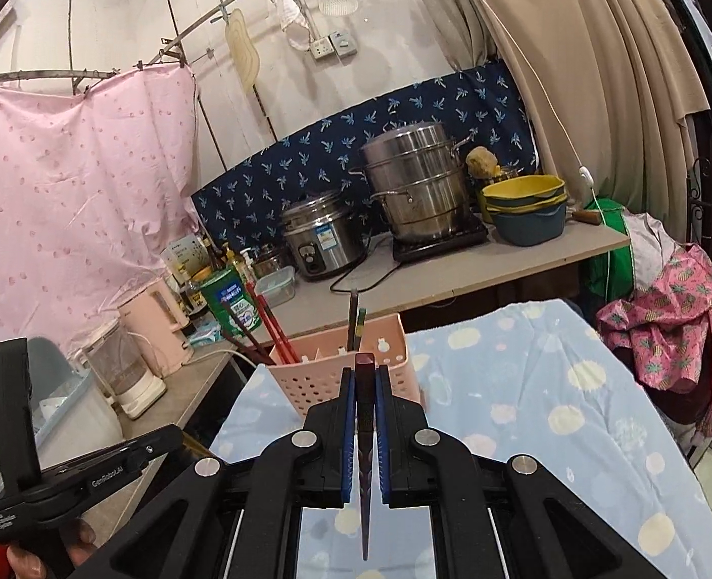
Okay, the holder at <314, 385> versus the spot at <571, 78>: which one's closer to the camera?

the holder at <314, 385>

i need the depth for the spot at <548, 358>
Give it in inches.

about 16.0 in

How far away from the viewer does the spot at <301, 490> sit? Give it in inches.

about 2.4 in

Compare the depth of the spot at <457, 368> and the spot at <279, 37>. Which is farther?

the spot at <279, 37>

closest to cam between the spot at <571, 195> and the spot at <299, 354>?

the spot at <299, 354>

Give the 3D distance separating the holder at <314, 385> and the spot at <279, 37>. Give it in inches.

about 55.7 in

